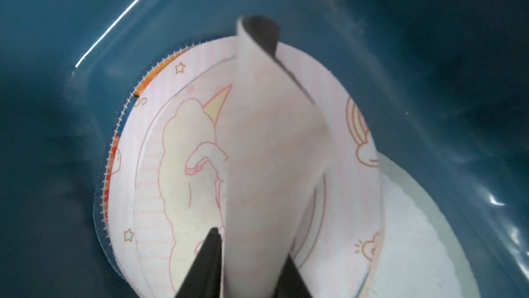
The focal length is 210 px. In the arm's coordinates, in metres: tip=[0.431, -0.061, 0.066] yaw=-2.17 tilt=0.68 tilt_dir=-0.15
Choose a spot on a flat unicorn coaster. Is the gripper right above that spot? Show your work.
Flat unicorn coaster: pixel (185, 147)
Where the gripper would land: (243, 243)
Gap right in the picture: about -0.048 m
Gap up in the picture: about 0.040 m
Picture right, in the arm's axes = (cos(yaw), sin(yaw)) = (cos(-2.17), sin(-2.17)) = (-0.564, -0.826)
Picture up, in the arm's axes = (-sin(yaw), cos(yaw)) = (0.826, -0.564)
Move = gap right * picture right + gap up * picture up = -0.048 * (-0.564, -0.826) + 0.040 * (0.826, -0.564) = (0.060, 0.017) m
Target = tip + move = (0.431, -0.061) + (0.060, 0.017) = (0.491, -0.044) m
Distance to move = sqrt(0.060^2 + 0.017^2) = 0.062 m
Lined up (within 0.02 m)? 0.062 >= 0.02, so no
